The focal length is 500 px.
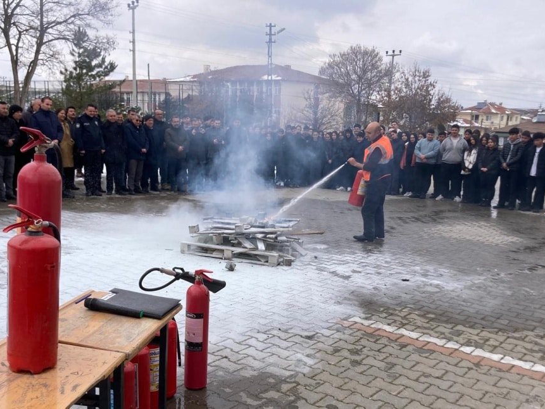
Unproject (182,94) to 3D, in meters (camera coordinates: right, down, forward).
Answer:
(-6.14, -7.51, 34.03)

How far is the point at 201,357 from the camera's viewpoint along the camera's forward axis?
3.55m

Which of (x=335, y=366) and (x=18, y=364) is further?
(x=335, y=366)

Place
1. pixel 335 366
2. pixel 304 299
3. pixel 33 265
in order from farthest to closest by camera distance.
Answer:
pixel 304 299
pixel 335 366
pixel 33 265

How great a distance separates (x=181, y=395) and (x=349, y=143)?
12950 millimetres

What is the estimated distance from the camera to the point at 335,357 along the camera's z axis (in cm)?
421

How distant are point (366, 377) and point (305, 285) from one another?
2262mm

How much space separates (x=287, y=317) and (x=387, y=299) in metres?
1.39

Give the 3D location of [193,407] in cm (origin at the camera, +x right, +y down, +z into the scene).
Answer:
(-54, 138, 339)

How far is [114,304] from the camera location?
296 centimetres

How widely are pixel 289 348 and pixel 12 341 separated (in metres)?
2.60

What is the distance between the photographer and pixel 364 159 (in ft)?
27.5

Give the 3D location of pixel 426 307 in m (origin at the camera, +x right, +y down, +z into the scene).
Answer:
(1.72, 1.15, 5.59)

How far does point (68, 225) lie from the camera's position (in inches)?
335

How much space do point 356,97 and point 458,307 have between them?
39241 mm

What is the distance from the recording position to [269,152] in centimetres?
1545

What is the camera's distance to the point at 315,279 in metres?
6.38

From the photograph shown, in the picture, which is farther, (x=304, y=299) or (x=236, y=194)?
(x=236, y=194)

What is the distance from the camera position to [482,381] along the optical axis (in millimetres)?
3908

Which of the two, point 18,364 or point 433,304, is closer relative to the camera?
point 18,364

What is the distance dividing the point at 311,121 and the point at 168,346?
3806 centimetres

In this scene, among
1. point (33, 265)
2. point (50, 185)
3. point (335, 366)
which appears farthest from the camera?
point (335, 366)

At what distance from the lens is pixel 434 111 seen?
41.2 meters
